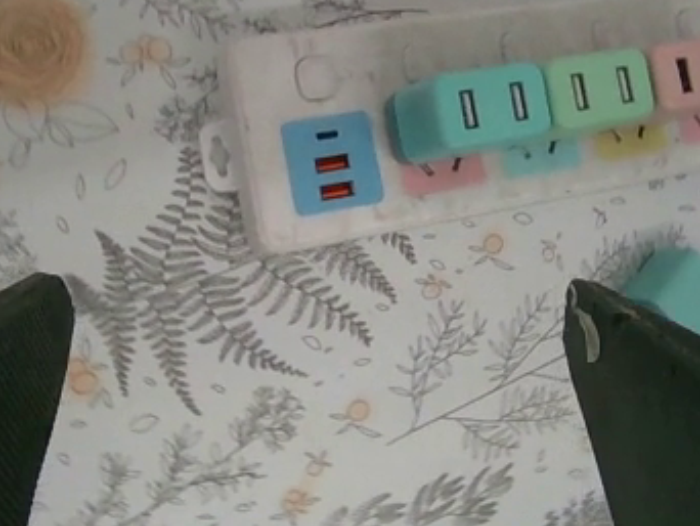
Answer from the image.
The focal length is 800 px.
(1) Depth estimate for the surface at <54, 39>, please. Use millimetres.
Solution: 284mm
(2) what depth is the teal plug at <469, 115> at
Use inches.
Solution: 10.0in
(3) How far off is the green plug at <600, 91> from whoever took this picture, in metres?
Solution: 0.269m
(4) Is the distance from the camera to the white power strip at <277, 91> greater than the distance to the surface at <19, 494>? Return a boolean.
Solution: True
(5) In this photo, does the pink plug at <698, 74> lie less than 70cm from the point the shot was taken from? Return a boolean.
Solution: True
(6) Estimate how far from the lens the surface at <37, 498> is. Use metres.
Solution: 0.288m
